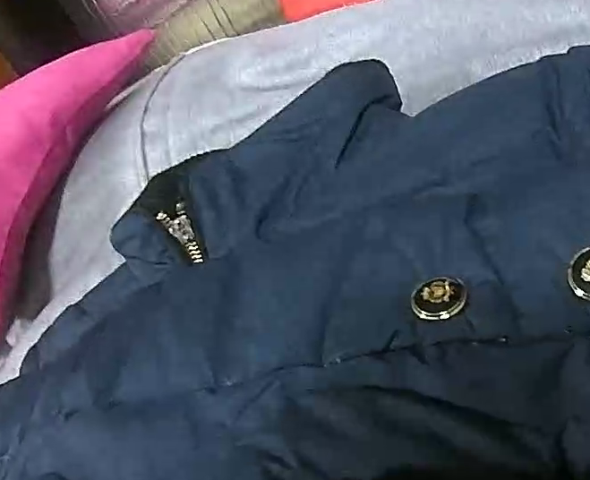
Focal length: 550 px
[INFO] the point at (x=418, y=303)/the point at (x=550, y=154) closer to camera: The point at (x=418, y=303)
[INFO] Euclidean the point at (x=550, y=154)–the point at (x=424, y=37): 25.1 cm
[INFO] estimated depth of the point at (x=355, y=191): 23.4 cm
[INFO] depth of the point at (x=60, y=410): 20.4 cm
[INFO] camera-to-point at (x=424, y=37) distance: 39.6 cm
